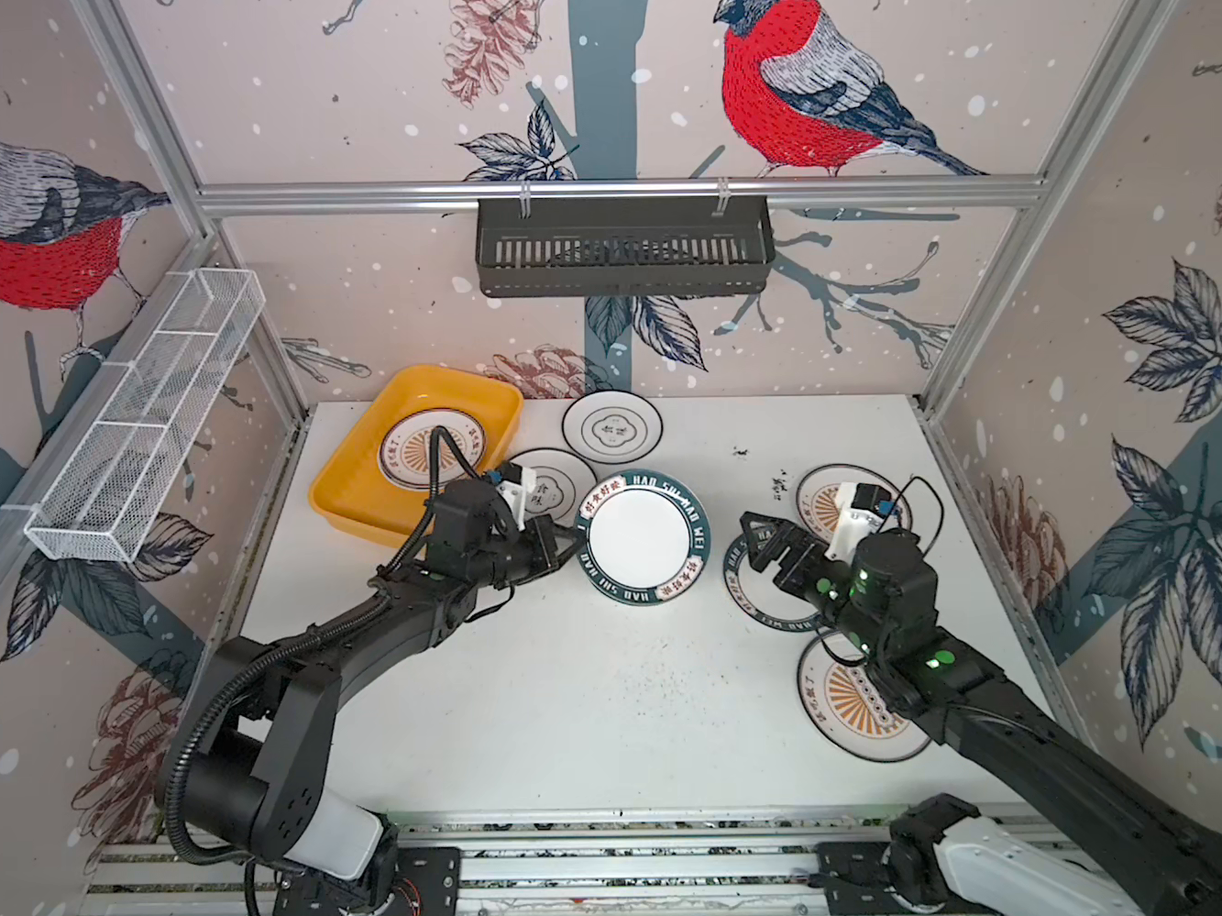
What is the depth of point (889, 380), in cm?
122.5
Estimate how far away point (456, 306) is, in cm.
111.5
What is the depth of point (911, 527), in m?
1.037
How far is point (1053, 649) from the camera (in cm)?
96.7
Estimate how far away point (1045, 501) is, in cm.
98.0
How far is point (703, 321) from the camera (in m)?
1.147
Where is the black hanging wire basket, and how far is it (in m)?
(722, 246), 0.950 m
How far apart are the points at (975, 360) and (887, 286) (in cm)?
22.1
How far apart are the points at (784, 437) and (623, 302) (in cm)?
37.0
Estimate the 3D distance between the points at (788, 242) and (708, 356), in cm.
24.5
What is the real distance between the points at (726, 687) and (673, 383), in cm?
56.8
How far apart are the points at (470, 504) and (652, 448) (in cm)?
51.5
